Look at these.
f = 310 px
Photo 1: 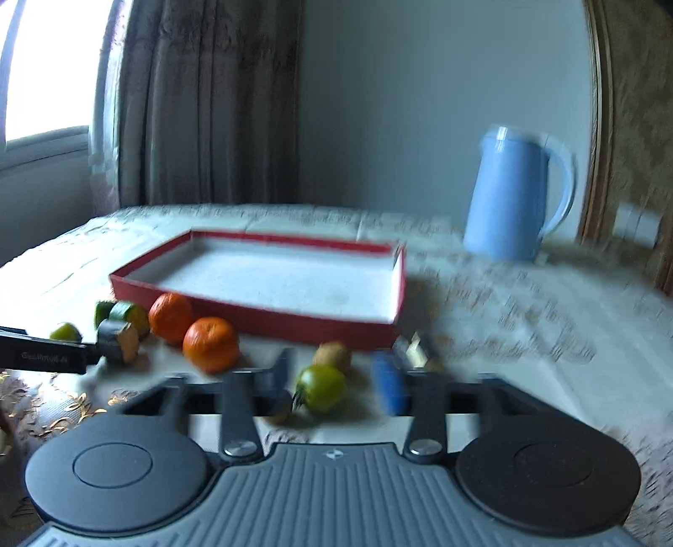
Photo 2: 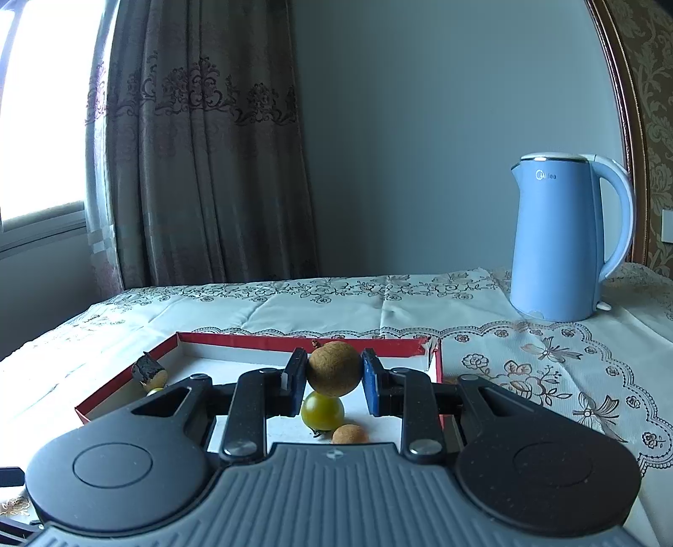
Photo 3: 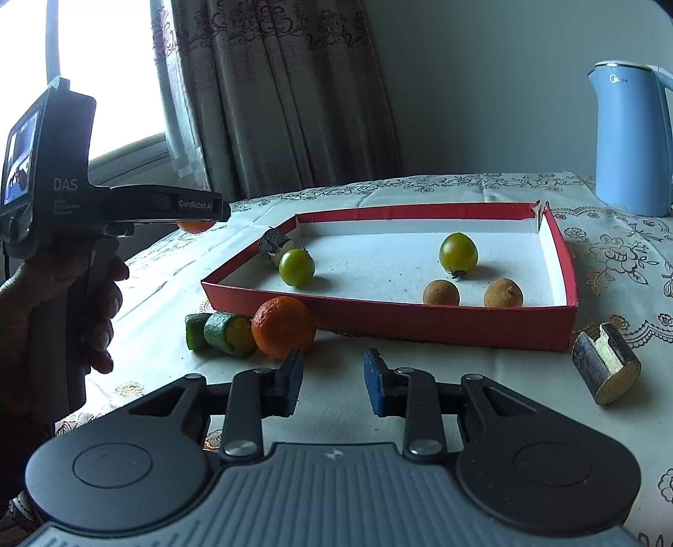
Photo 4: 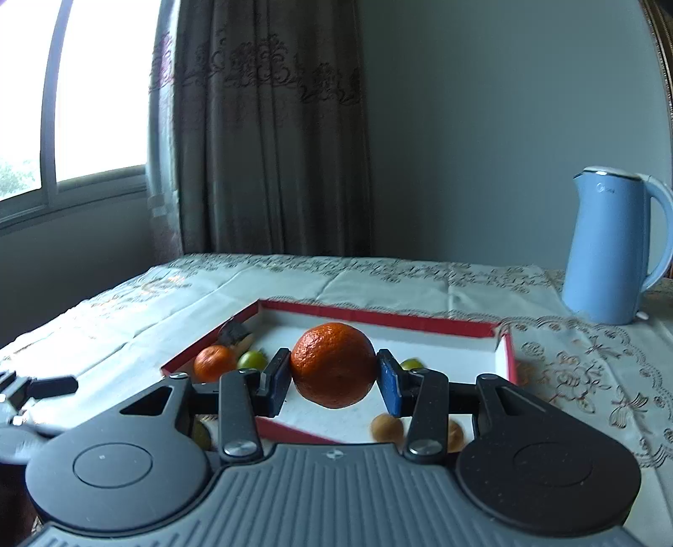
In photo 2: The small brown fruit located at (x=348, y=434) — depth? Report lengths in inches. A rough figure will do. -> 8 in
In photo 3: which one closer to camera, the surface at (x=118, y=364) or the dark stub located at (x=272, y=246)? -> the surface at (x=118, y=364)
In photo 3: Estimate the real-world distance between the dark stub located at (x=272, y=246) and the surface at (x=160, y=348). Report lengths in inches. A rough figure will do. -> 6 in
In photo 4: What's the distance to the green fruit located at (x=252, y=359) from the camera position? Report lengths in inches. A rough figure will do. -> 11 in
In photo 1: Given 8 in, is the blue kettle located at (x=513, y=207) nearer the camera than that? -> no
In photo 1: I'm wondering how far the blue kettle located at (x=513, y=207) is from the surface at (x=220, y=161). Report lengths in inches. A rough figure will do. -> 38 in
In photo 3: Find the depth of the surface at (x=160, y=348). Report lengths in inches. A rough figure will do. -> 10 in
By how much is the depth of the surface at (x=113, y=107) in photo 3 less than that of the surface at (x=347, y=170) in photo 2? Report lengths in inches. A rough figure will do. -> 19 in
